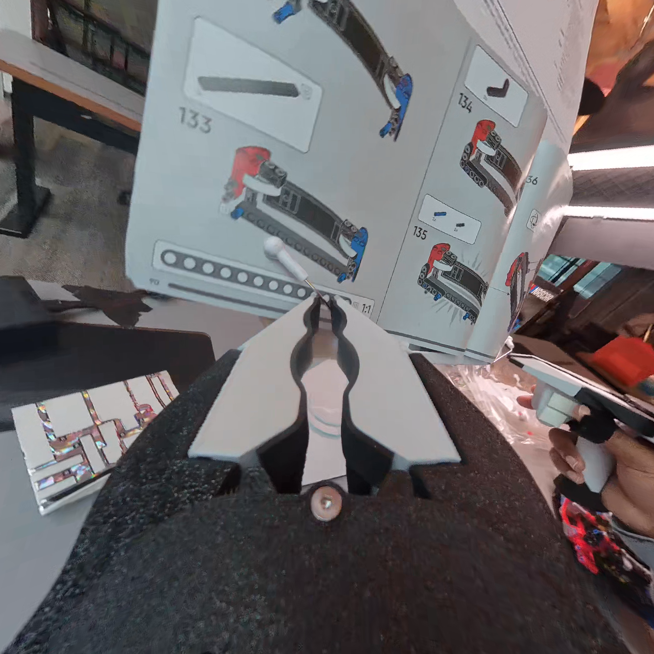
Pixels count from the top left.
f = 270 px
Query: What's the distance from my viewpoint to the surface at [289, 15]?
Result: 11.6 cm.
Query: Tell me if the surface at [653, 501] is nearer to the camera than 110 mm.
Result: No.
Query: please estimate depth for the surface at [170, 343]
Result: 31.4 cm.
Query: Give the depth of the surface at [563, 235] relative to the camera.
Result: 55.8 cm.
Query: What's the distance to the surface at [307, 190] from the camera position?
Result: 13.9 cm.
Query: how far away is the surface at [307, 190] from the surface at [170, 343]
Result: 25.9 cm.
